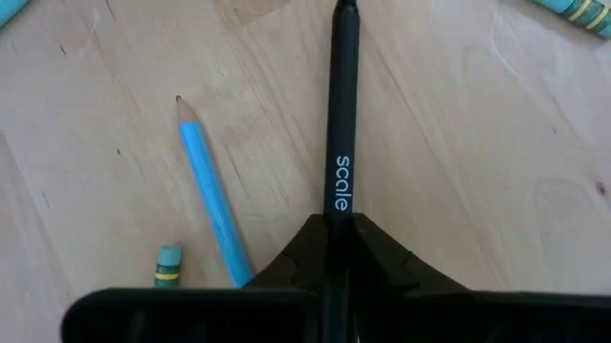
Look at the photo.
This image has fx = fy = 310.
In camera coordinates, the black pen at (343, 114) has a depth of 8.7 cm.
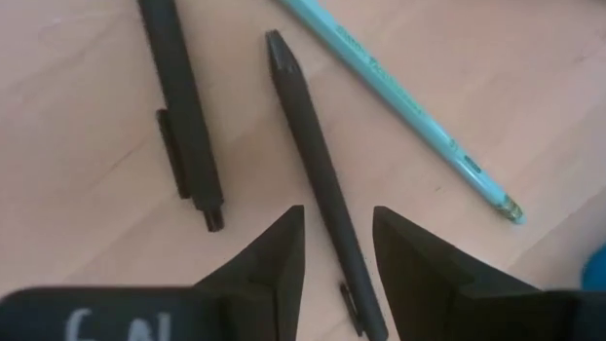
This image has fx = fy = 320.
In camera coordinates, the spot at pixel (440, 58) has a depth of 11.3 cm.
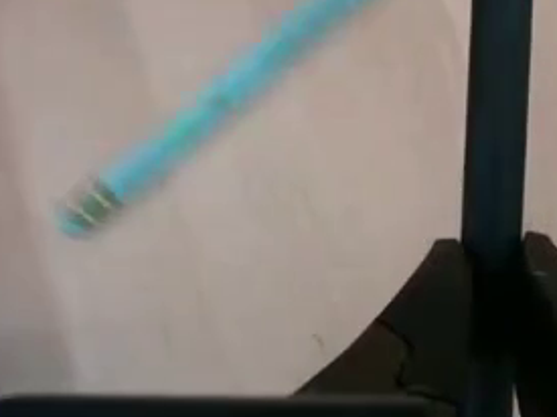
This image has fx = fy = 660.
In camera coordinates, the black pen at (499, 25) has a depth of 8.9 cm.
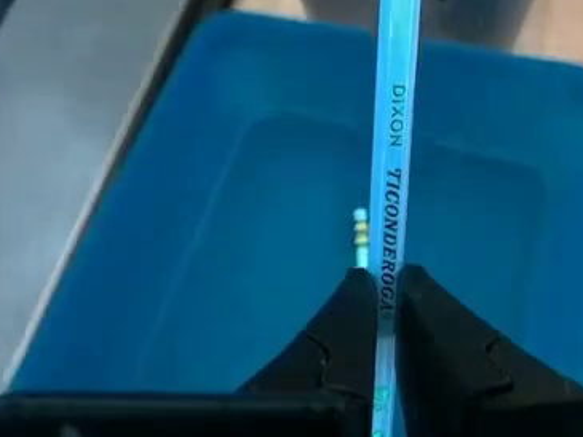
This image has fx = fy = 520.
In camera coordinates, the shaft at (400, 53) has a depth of 8.5 cm.
